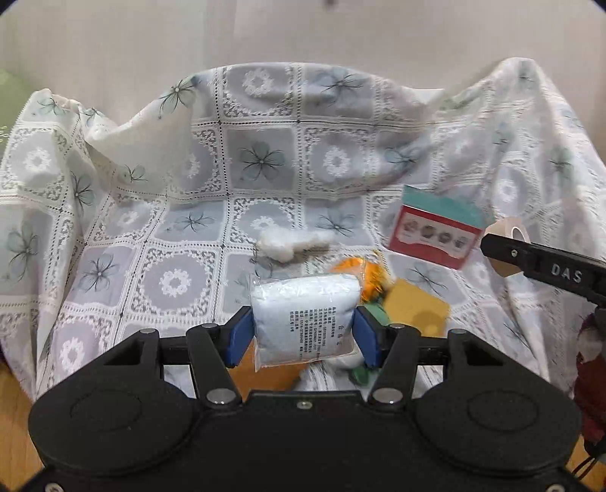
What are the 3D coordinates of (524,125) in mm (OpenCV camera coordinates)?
(434, -241, 394)

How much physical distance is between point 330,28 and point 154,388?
484mm

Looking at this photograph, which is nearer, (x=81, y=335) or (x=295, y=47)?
(x=81, y=335)

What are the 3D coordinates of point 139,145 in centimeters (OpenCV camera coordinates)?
(-25.6, -15.7, 36.1)

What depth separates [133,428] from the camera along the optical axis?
0.137 feet

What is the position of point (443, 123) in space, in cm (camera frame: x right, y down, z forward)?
(24.7, -22.1, 42.9)

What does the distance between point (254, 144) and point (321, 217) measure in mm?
174

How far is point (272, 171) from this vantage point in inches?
17.16

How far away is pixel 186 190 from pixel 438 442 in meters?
0.489

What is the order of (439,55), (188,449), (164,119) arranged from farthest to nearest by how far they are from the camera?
1. (439,55)
2. (164,119)
3. (188,449)

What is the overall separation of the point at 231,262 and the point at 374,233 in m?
0.248

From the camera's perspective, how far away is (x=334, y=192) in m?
0.473

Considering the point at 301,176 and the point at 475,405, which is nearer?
the point at 475,405

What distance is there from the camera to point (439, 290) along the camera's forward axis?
0.395 m

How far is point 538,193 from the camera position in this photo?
0.350 meters

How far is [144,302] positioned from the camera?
1.029 ft

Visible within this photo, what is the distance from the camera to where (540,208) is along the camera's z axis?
342 mm

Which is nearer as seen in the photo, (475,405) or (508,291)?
(475,405)

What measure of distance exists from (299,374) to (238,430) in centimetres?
23.7

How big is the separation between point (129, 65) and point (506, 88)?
0.678 metres

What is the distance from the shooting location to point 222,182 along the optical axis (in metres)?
0.449

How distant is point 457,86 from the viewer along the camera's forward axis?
1.328ft

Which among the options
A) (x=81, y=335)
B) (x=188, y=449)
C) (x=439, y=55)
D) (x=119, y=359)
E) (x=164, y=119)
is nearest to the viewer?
(x=188, y=449)
